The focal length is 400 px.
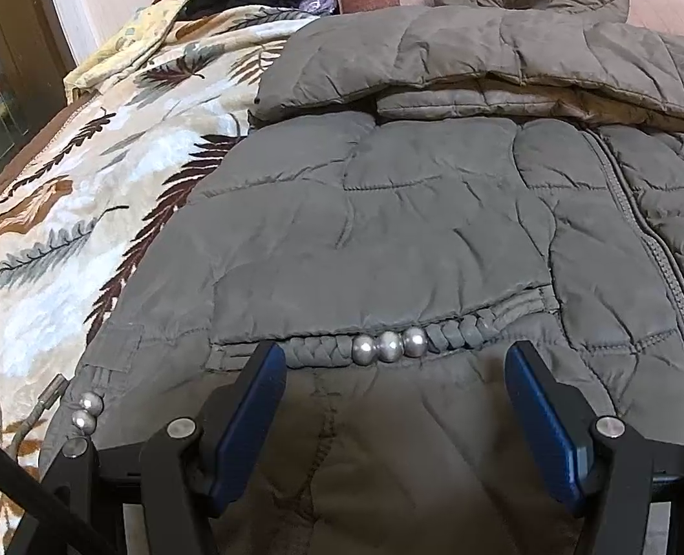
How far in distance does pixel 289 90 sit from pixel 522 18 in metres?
0.177

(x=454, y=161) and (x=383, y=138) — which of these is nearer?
(x=454, y=161)

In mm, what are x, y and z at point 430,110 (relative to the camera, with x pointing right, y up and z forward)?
(55, 107, 235)

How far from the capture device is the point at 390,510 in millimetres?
103

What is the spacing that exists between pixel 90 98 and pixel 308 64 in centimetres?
54.3

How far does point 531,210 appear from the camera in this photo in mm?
169

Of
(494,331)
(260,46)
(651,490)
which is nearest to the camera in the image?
(651,490)

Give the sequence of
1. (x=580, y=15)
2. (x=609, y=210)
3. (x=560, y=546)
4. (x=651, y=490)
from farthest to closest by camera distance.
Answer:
(x=580, y=15)
(x=609, y=210)
(x=560, y=546)
(x=651, y=490)

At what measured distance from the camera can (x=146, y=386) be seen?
5.65 inches

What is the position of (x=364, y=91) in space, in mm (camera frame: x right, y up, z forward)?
(12, 122, 243)

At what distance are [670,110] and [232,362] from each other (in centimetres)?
29.8

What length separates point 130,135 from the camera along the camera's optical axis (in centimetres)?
41.8

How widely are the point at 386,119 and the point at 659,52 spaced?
22.3cm

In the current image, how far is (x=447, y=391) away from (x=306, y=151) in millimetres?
168

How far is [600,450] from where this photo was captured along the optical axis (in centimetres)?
6.4

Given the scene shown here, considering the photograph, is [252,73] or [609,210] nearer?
[609,210]

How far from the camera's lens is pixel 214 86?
1.475 ft

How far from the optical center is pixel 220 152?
309 millimetres

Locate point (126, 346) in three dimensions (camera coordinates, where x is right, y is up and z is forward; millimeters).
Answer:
(-97, -32, 159)

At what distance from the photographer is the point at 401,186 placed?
0.198 metres

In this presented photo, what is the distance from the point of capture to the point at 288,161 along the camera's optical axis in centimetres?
23.0

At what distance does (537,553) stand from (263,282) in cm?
14.5

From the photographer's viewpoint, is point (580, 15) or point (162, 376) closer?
point (162, 376)
